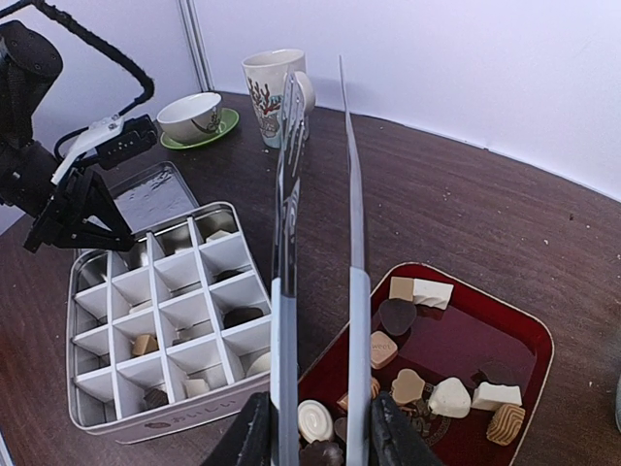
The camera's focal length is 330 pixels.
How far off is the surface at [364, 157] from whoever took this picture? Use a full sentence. The camera depth at the surface at [364, 157] is 46 centimetres.
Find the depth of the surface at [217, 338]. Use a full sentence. Measured from the camera, the surface at [217, 338] is 22 centimetres away.
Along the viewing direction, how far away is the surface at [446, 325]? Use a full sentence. From the viewpoint of this photo, the surface at [446, 325] is 26 centimetres away.
